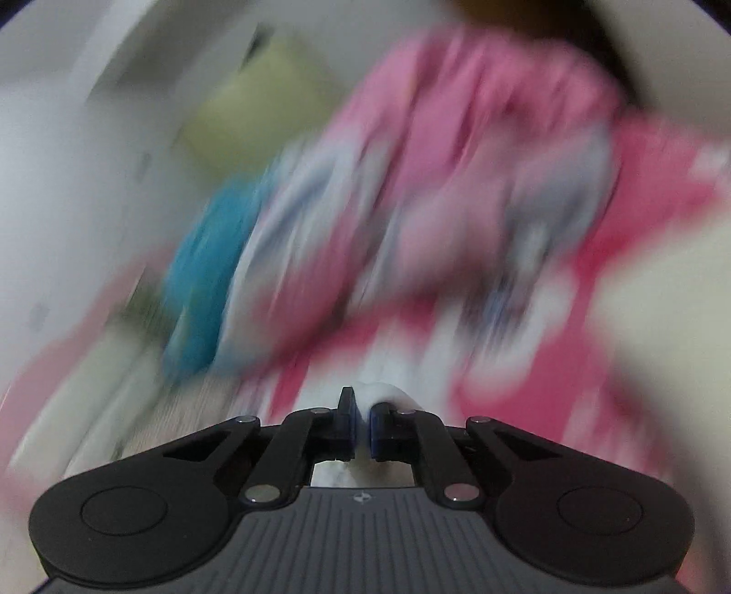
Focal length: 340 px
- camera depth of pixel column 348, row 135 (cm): 65.4
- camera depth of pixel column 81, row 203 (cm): 119.4
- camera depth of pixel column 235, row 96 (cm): 170.1
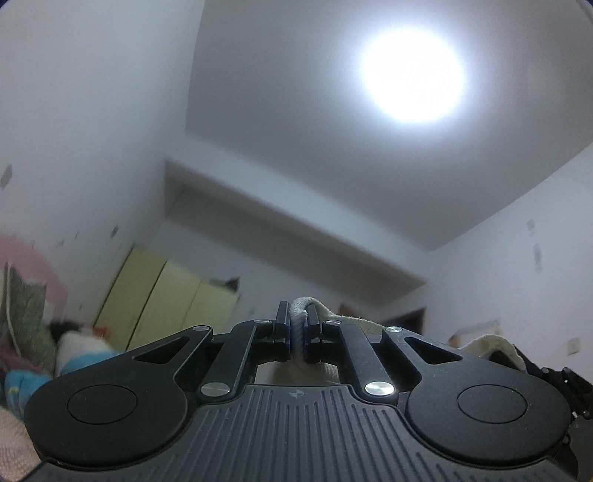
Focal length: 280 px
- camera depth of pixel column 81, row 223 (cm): 125.2
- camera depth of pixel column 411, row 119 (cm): 141.9
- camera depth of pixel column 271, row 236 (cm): 292.5
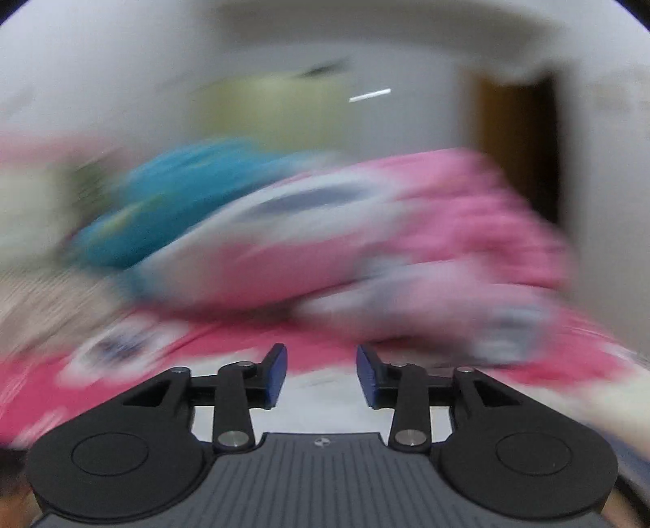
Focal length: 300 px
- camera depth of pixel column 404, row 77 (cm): 203.3
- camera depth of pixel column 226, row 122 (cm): 189.0
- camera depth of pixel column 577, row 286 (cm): 140.9
